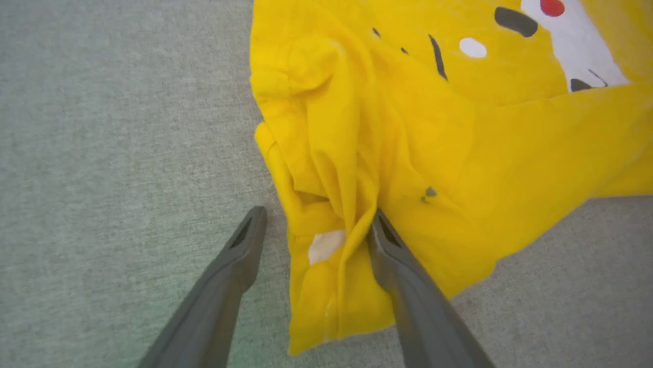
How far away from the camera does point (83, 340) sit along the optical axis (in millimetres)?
84

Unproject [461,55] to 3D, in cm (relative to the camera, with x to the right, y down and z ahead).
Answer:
(8.3, -7.3, 15.1)

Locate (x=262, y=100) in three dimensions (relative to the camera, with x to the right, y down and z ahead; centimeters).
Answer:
(-2.5, -3.0, 10.1)

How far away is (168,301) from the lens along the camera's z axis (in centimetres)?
9.1

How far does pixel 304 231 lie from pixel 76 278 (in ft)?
0.282

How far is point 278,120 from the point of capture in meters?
0.097

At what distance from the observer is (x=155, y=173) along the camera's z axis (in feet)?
0.342

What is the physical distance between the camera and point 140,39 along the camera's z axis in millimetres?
129

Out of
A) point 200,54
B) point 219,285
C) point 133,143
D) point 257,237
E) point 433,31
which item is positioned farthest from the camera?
point 433,31

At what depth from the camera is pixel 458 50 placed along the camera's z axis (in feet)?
0.500

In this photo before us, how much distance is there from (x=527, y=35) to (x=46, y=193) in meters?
0.284

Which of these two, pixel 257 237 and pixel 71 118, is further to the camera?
pixel 71 118

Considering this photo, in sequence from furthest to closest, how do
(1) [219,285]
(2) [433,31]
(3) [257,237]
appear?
(2) [433,31] > (3) [257,237] > (1) [219,285]

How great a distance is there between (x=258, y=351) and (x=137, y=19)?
17.5 centimetres

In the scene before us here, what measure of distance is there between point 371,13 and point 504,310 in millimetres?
168

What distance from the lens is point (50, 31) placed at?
0.126m

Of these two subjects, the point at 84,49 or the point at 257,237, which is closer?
the point at 257,237

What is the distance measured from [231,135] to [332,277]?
7.5cm

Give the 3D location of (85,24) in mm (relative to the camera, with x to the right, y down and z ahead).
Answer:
(-130, -82, 130)

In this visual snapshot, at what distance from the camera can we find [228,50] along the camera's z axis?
131 mm

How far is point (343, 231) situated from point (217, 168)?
0.195 feet

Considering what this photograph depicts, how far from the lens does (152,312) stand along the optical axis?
3.53 inches

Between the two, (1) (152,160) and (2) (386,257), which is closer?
(2) (386,257)
